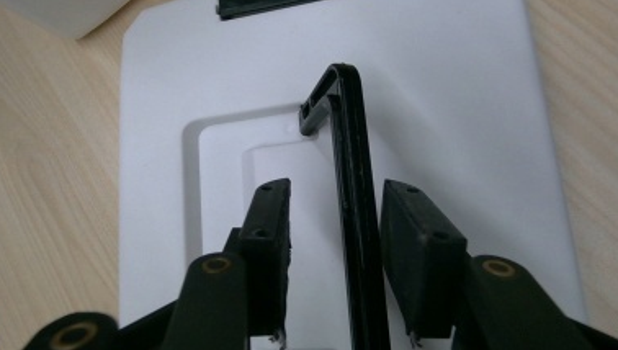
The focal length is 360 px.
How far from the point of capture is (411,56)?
0.14m

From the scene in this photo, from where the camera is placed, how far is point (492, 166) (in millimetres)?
131

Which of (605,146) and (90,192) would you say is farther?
(90,192)

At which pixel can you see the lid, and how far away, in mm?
(461, 90), 137 mm

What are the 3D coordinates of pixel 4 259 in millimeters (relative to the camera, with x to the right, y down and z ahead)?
(-171, 47, 193)

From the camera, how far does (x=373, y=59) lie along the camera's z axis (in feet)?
0.47

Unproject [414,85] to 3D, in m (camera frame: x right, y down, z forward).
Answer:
(0.041, -0.035, 0.140)

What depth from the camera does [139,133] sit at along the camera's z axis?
0.516ft

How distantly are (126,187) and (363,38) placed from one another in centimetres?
12.0

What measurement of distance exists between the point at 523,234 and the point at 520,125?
0.04 metres

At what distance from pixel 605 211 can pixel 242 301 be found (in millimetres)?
154

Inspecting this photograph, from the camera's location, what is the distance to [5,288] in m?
0.19

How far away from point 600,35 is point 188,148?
18.2cm

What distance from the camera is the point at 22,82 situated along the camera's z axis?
20.8 cm

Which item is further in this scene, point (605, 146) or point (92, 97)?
point (92, 97)

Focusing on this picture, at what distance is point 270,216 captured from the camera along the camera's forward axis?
8.3cm

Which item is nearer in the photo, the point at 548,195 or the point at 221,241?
the point at 548,195

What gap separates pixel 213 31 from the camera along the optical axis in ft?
0.52
